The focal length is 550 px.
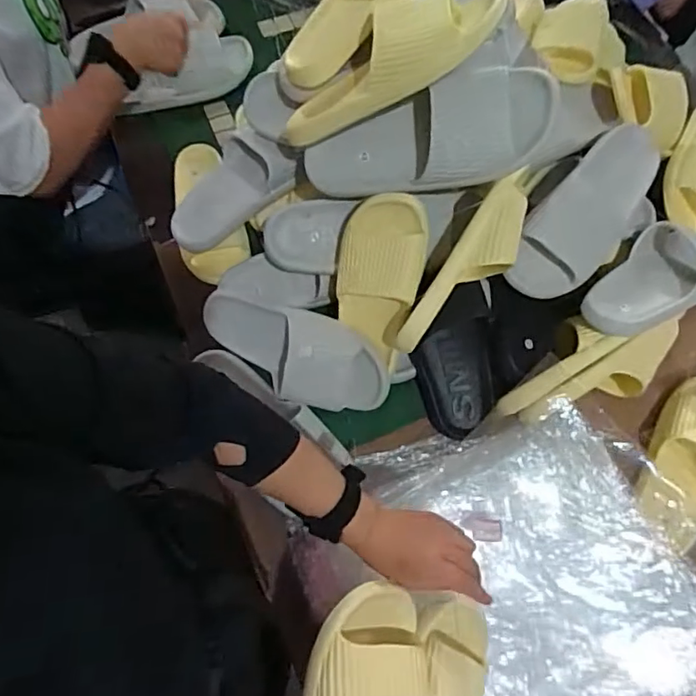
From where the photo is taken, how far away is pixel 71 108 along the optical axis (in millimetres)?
771

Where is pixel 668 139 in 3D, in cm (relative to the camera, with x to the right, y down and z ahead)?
(45.0, -29.2, 79.8)

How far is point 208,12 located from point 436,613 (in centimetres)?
96.9

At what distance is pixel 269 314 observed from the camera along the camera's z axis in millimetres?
709

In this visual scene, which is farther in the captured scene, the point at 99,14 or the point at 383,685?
the point at 99,14

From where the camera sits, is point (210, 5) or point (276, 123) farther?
point (210, 5)

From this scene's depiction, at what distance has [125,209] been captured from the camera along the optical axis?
3.193ft

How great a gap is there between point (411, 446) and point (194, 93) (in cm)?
65.4

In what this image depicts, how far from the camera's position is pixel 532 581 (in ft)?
2.108

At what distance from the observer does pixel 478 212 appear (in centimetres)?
60.0

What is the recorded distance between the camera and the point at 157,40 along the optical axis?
2.490 ft

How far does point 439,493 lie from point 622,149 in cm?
47.1

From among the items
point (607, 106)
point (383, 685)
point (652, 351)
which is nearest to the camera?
point (383, 685)

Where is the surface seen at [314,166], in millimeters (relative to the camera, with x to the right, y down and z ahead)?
(-40, -213, 655)

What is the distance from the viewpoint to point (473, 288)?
69.7cm

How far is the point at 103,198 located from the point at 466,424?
2.368ft

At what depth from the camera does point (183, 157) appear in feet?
2.760

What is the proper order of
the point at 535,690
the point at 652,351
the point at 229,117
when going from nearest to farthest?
the point at 535,690
the point at 652,351
the point at 229,117

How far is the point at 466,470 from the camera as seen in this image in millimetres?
695

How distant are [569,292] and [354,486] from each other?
38.8 centimetres

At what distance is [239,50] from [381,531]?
2.629 ft

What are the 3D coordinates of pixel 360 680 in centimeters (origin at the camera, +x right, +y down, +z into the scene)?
(1.1, 28.1, 45.4)

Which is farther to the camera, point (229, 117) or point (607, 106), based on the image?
point (229, 117)
